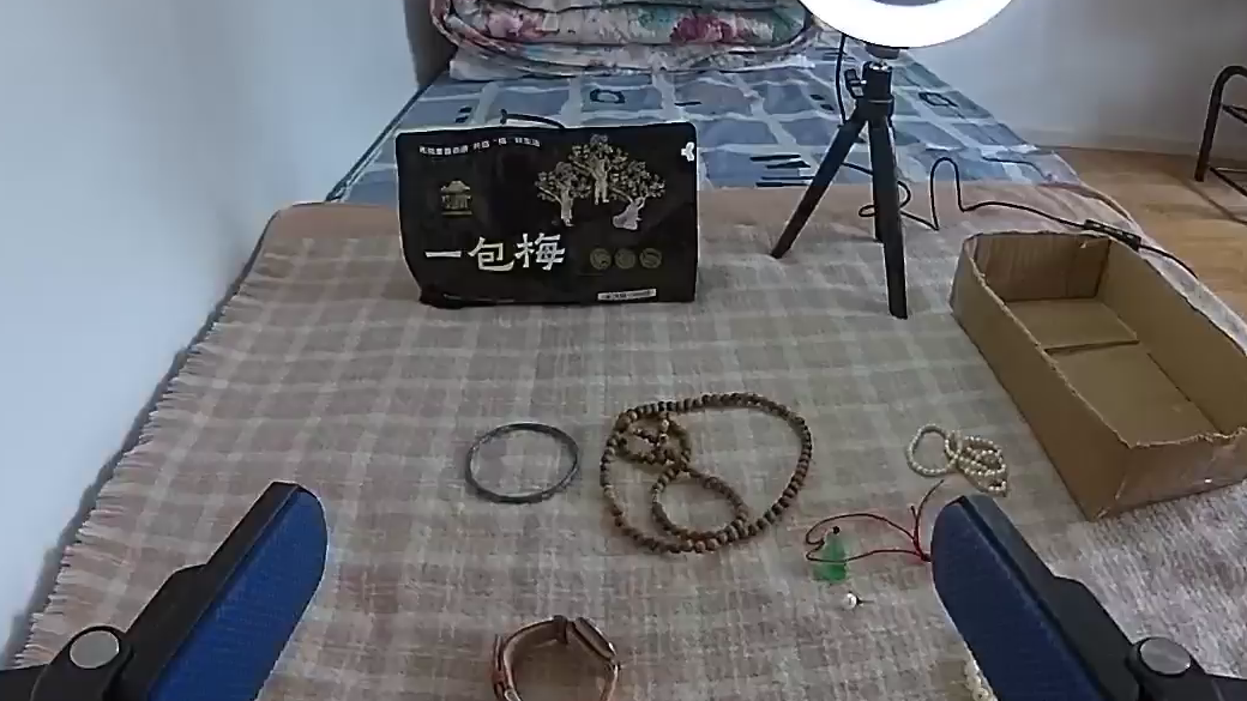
Q1. how long the black snack bag in real life
In mm, please.
A1. Roughly 232 millimetres.

Q2. Do you know how wide the black snack bag is (mm)?
A2. Around 140 millimetres across.

Q3. the black snack bag vs the red-strapped watch, which is further away
A3. The black snack bag is deeper.

